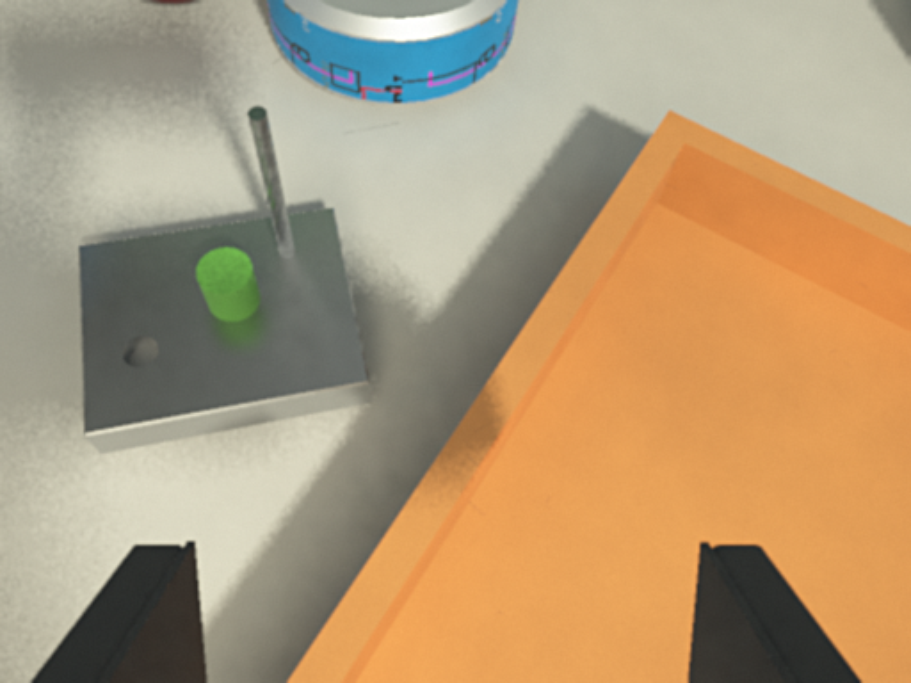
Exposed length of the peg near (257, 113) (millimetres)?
Around 54 millimeters

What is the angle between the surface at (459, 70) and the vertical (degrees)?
Around 0°

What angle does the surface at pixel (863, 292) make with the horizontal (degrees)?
Around 90°

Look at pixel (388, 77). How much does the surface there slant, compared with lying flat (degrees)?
Around 90°

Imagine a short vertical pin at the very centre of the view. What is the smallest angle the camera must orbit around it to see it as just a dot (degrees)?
Around 28°

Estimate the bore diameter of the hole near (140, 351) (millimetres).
Around 9 millimeters

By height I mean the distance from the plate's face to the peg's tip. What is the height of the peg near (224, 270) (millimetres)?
Around 14 millimeters

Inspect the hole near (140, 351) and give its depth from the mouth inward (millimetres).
Around 6 millimeters

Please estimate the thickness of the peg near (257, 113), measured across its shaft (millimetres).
Around 4 millimeters

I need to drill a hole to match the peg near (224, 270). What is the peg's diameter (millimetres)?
Around 14 millimeters

